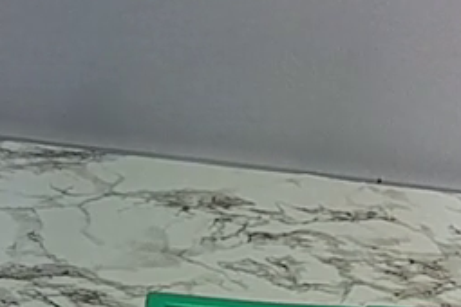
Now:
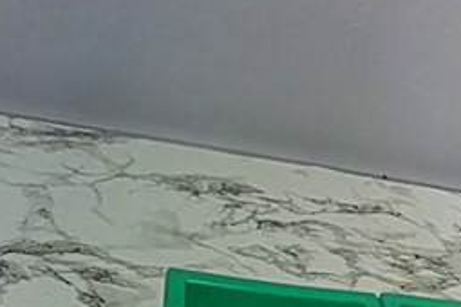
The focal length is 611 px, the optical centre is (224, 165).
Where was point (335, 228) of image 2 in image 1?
[327, 237]
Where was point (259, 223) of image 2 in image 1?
[250, 235]
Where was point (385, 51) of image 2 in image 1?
[372, 54]
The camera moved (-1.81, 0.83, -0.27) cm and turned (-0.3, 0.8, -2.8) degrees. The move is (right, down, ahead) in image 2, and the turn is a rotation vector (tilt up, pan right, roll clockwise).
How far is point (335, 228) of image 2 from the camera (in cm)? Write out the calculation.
In image 1: (327, 237)
Lens distortion: small
Corrected for the turn = (327, 237) rotated by (0.3, -0.8, 2.8) degrees = (315, 238)
Parallax in x = 315 - 335 = -20 px
Pixels from centre = 315 - 224 = 91 px
Depth = (focal length * move right - pixels from centre * move ahead) / parallax = (611 * (-1.81) - 91 * (-0.27)) / (-20) = (-1105.91 - (-24.57)) / (-20) = -1081.34 / (-20) = 54.1 cm
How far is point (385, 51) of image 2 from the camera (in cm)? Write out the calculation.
In image 1: (372, 54)
Lens distortion: too large to triangulate
Estimated depth ≈ 60.4 cm
